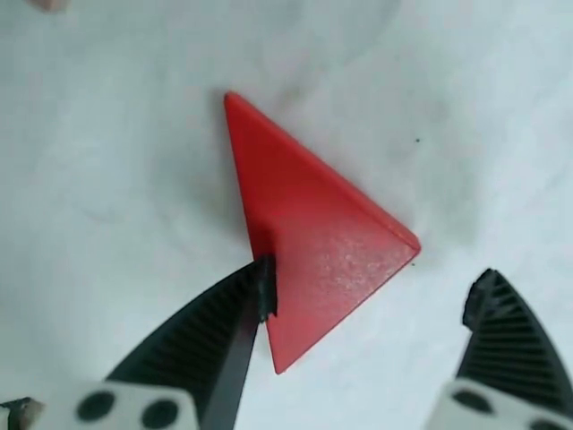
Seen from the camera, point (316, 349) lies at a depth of 14.2 cm.
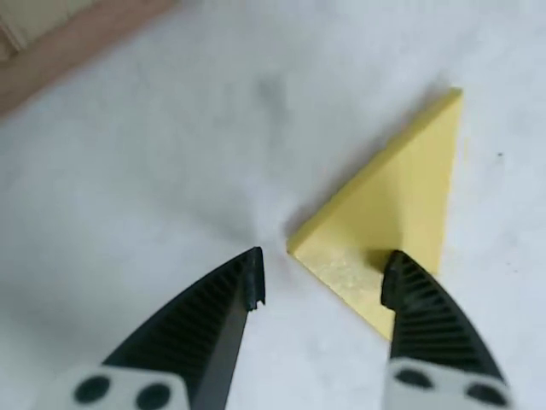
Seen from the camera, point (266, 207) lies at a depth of 12.8 cm.
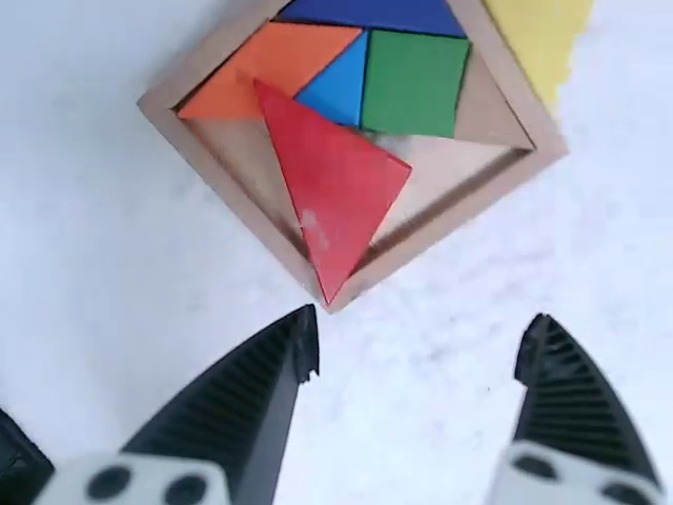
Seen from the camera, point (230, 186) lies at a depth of 20.5 cm.
